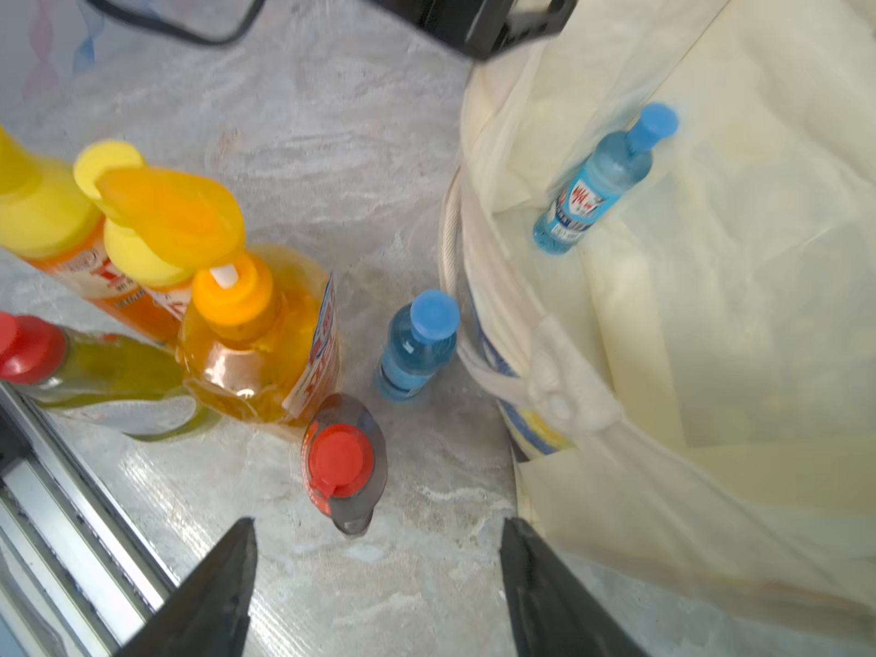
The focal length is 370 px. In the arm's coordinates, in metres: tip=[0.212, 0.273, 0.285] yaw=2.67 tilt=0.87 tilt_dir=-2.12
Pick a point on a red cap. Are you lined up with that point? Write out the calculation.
Red cap: pixel (343, 460)
Going straight down, the gripper lands at: (369, 515)
Gap right in the picture ~ -0.015 m
Gap up in the picture ~ 0.023 m
Picture right, in the arm's axes = (cos(yaw), sin(yaw)) = (cos(2.67), sin(2.67)) = (-0.891, 0.454)
Picture up, in the arm's axes = (-sin(yaw), cos(yaw)) = (-0.454, -0.891)
Move = gap right * picture right + gap up * picture up = -0.015 * (-0.891, 0.454) + 0.023 * (-0.454, -0.891) = (0.003, -0.027) m
Target = tip + move = (0.212, 0.273) + (0.003, -0.027) = (0.215, 0.246) m
Distance to move = sqrt(0.003**2 + (-0.027)**2) = 0.027 m
Lined up (within 0.02 m)? 0.027 >= 0.02, so no
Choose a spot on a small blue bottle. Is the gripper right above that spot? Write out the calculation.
Small blue bottle: pixel (604, 180)
Going straight down, the gripper lands at: (369, 515)
Gap right in the picture ~ 0.209 m
Gap up in the picture ~ 0.260 m
Picture right, in the arm's axes = (cos(yaw), sin(yaw)) = (cos(2.67), sin(2.67)) = (-0.891, 0.454)
Picture up, in the arm's axes = (-sin(yaw), cos(yaw)) = (-0.454, -0.891)
Move = gap right * picture right + gap up * picture up = 0.209 * (-0.891, 0.454) + 0.260 * (-0.454, -0.891) = (-0.304, -0.137) m
Target = tip + move = (0.212, 0.273) + (-0.304, -0.137) = (-0.092, 0.136) m
Distance to move = sqrt((-0.304)**2 + (-0.137)**2) = 0.333 m
Lined up (within 0.02 m)? 0.333 >= 0.02, so no
